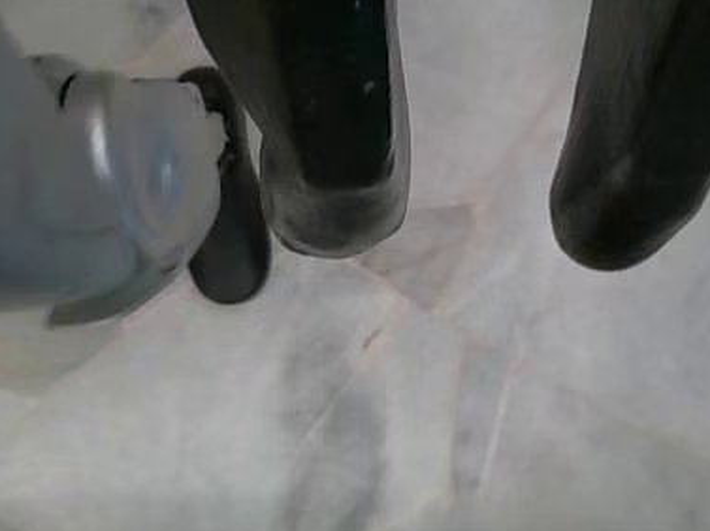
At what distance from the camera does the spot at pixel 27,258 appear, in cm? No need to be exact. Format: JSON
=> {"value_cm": 22}
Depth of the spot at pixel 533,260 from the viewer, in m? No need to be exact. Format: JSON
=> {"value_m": 0.64}
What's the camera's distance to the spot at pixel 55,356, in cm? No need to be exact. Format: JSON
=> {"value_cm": 62}
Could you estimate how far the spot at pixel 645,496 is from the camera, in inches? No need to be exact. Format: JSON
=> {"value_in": 25}
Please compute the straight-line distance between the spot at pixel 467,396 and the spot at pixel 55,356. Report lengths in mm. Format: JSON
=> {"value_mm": 339}
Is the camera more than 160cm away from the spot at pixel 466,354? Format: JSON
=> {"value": false}
